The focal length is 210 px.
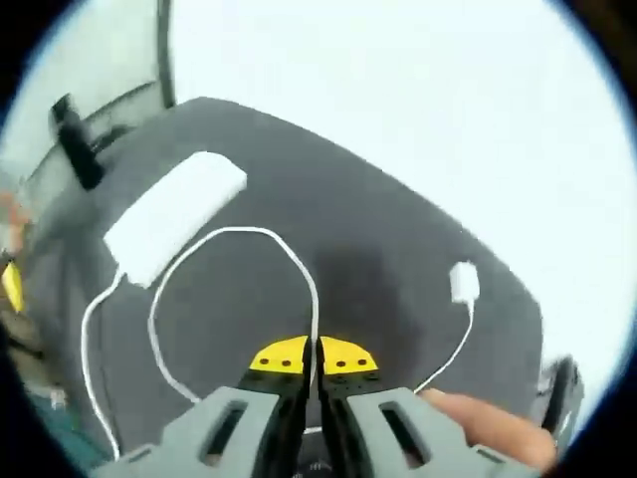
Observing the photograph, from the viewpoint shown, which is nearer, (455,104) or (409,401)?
(409,401)

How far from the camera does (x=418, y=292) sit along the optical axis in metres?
0.261

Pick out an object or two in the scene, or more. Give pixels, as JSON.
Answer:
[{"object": "white charging cable", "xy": [315, 307]}]

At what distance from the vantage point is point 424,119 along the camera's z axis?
0.906 ft

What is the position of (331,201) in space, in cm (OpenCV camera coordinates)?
(2.2, -5.7, 31.8)

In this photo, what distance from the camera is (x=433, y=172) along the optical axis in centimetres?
33.5

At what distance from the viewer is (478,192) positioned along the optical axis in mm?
299

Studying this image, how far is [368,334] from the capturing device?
8.63 inches

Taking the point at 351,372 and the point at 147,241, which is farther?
the point at 147,241

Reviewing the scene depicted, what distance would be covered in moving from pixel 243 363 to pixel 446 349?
25.8 centimetres

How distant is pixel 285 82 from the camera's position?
352 mm

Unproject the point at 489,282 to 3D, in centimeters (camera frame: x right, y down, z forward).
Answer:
(33.2, 8.4, 30.0)

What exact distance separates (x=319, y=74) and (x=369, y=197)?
0.259m

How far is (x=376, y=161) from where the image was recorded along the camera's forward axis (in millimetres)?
392

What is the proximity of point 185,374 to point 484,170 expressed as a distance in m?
0.513

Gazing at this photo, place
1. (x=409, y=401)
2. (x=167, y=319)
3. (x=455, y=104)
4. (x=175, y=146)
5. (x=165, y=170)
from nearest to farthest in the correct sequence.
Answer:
(x=409, y=401) → (x=167, y=319) → (x=455, y=104) → (x=165, y=170) → (x=175, y=146)

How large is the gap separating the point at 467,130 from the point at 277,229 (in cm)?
34.0

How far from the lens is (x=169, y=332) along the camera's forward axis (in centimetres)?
17.1
